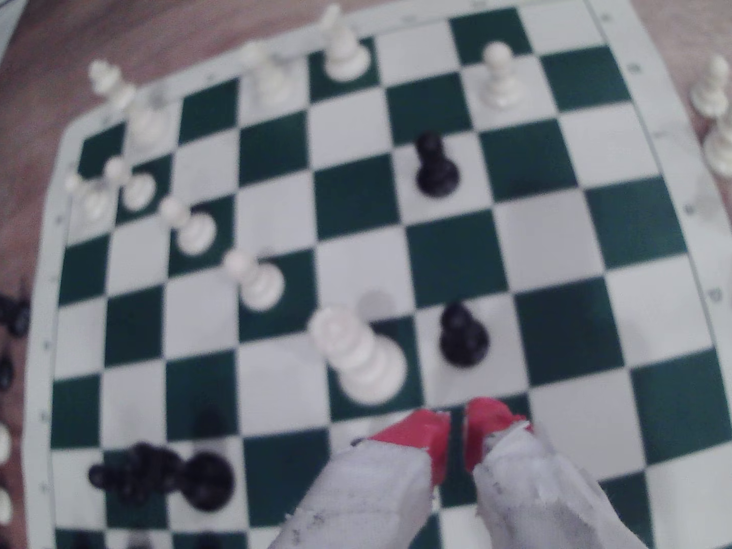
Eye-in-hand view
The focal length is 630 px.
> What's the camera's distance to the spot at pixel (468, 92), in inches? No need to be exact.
It's roughly 11 in from the lens.
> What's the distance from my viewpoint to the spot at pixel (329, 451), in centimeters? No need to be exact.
The camera is 22 cm from the spot at pixel (329, 451).
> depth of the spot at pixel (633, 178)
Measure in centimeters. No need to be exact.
About 24 cm.
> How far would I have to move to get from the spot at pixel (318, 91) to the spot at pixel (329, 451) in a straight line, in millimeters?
I get 171 mm.
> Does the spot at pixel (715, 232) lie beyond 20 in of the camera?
no
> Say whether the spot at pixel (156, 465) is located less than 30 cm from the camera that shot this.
yes
